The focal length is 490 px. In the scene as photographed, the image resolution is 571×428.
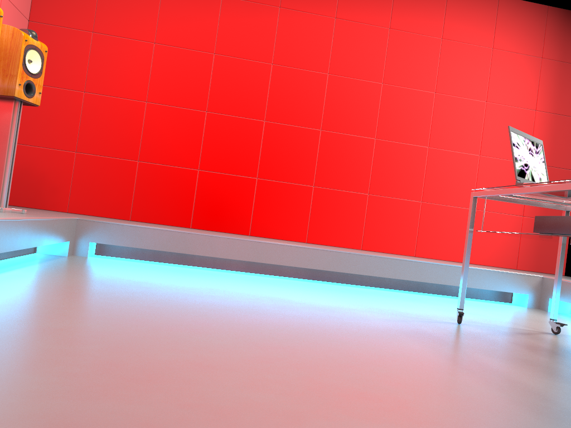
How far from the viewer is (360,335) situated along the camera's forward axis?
1.90 meters

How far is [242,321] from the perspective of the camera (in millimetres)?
1862

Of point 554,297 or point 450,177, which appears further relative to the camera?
point 450,177

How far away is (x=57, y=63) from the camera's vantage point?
402cm

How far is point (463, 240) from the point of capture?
4.52 metres

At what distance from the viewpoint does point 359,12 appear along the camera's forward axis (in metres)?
4.38

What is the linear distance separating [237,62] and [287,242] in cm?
161

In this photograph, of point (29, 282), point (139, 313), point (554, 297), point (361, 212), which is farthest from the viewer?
point (361, 212)

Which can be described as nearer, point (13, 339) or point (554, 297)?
point (13, 339)

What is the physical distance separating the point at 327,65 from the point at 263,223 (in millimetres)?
1494

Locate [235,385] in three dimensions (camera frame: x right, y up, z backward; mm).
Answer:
(-116, -396, -1138)

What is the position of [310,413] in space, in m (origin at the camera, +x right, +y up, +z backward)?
(0.05, -0.42, -1.03)

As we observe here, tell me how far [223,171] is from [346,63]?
56.9 inches

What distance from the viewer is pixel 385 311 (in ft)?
8.57

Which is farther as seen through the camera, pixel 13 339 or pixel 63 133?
pixel 63 133

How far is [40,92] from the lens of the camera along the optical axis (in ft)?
9.54

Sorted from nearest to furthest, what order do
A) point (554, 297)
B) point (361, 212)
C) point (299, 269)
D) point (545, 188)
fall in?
point (545, 188)
point (554, 297)
point (299, 269)
point (361, 212)

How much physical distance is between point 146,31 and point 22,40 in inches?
60.2

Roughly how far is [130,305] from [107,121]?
261 centimetres

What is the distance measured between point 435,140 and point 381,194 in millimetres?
713

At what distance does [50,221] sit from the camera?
275 centimetres

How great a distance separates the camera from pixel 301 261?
11.5ft

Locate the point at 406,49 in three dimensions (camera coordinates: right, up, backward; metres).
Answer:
(1.09, 1.48, -4.45)
